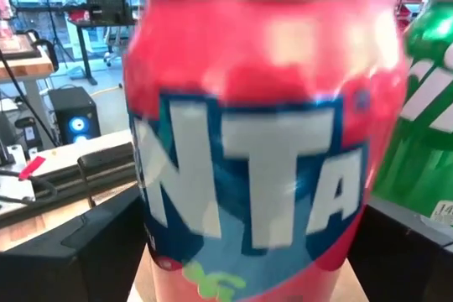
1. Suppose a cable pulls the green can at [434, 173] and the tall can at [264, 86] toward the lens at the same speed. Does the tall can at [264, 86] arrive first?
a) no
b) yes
b
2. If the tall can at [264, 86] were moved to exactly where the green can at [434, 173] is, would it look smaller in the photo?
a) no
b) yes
b
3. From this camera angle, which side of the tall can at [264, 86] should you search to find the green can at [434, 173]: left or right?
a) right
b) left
a
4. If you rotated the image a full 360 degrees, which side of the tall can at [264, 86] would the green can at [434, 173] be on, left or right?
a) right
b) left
a
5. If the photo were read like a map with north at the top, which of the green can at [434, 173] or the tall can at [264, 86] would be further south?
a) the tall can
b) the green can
b
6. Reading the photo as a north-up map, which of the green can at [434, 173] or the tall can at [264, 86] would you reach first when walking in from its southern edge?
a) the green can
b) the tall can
a
